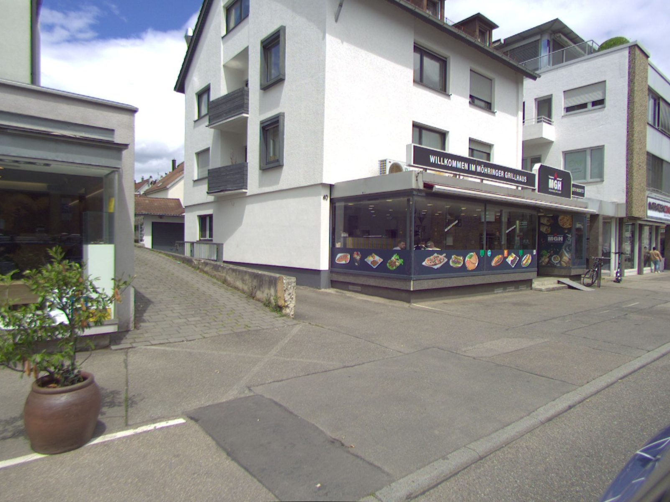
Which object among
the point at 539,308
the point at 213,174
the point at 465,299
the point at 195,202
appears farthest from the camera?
the point at 195,202

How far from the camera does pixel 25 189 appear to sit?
31.0 feet

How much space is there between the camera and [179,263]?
10.9 meters

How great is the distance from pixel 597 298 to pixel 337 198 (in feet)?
25.7

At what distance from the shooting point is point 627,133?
67.6 feet

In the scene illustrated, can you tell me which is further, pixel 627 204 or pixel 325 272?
pixel 627 204

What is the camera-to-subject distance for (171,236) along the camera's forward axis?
88.2 feet

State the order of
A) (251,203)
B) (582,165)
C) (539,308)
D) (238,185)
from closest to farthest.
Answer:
(539,308), (251,203), (238,185), (582,165)

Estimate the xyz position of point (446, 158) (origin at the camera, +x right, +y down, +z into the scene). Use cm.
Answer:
(282, -226, 1070)

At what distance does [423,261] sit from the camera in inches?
400

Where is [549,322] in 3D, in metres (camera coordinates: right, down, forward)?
(4.06, 1.31, 8.11)

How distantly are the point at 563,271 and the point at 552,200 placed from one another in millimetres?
3305

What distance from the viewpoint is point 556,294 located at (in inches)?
509

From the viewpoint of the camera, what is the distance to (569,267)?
16.2 m

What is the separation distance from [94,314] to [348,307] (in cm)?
530

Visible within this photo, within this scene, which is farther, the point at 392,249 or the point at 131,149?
the point at 392,249

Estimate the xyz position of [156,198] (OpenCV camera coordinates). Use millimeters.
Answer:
(-21922, -6264, 49974)

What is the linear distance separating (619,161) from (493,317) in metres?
17.2

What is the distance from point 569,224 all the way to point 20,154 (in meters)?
17.0

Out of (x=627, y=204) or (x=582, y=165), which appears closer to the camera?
(x=627, y=204)

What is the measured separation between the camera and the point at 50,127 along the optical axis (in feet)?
16.9

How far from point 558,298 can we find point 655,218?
1642 centimetres

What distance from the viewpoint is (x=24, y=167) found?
5.17 m
